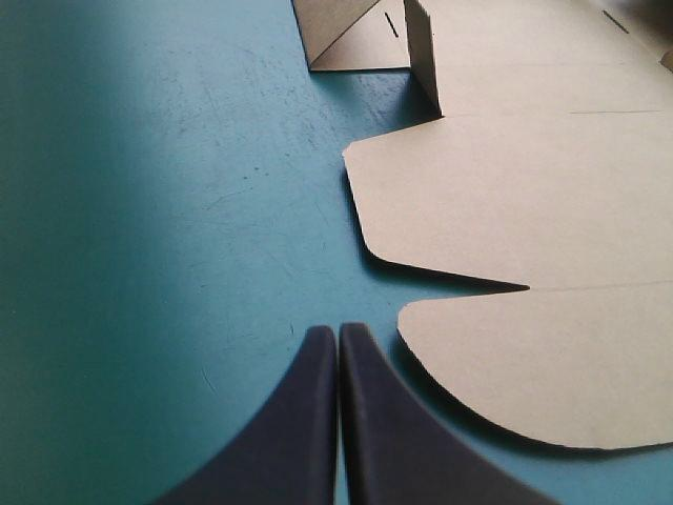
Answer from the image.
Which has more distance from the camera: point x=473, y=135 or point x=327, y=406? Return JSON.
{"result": "point x=473, y=135"}
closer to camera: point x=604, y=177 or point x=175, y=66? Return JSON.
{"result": "point x=604, y=177"}
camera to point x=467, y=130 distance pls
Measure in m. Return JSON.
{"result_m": 0.459}
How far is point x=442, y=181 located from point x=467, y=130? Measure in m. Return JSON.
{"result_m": 0.076}
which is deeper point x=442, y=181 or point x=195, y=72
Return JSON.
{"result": "point x=195, y=72"}
